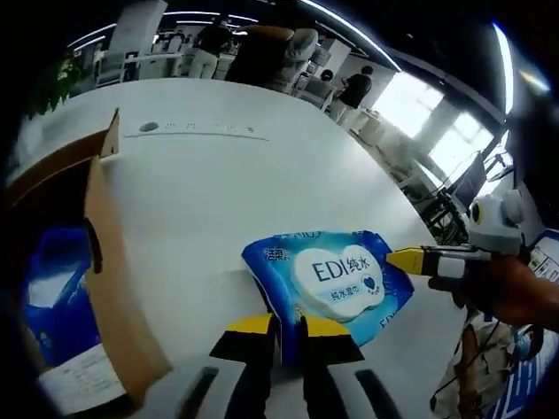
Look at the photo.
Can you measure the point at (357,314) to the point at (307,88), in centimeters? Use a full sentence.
The Euclidean distance from the point at (357,314) to the point at (307,88) measures 285.6 centimeters.
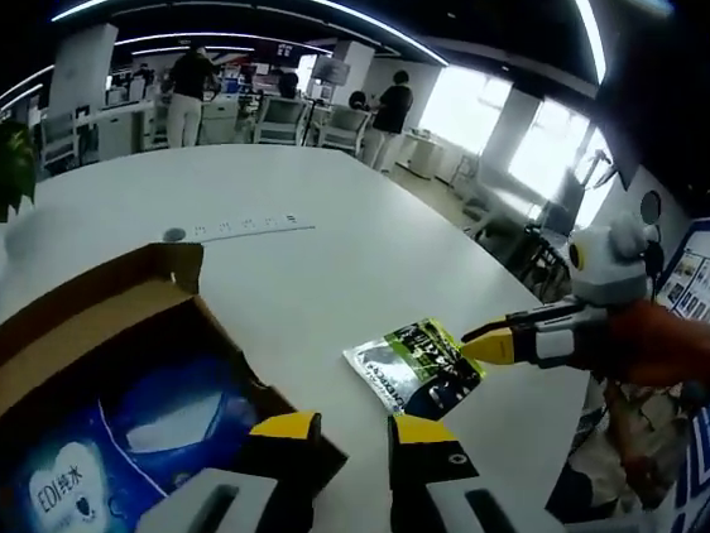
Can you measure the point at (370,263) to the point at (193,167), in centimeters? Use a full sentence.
The Euclidean distance from the point at (370,263) to the point at (193,167) measures 53.2 centimeters.
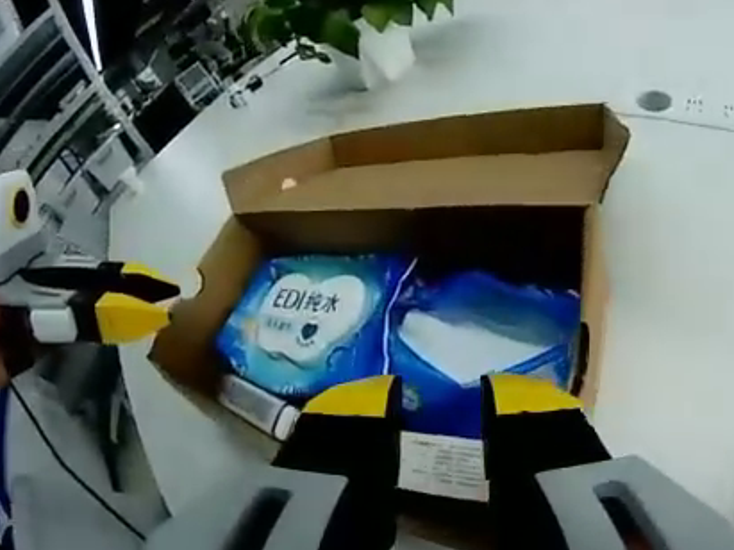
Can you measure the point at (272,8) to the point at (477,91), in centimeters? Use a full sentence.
The Euclidean distance from the point at (272,8) to the point at (477,91) measures 34.4 centimeters.
